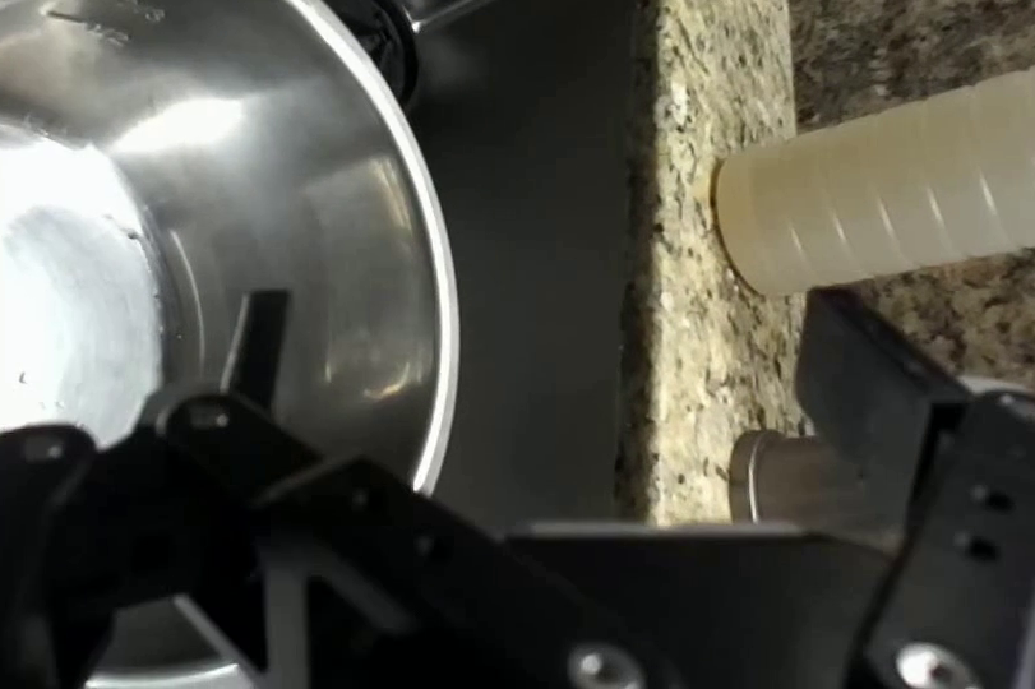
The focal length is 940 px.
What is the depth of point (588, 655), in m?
0.07
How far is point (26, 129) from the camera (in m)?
0.33
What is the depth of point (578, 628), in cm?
7.3
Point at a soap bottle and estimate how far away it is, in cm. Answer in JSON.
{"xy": [948, 160], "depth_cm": 31.9}
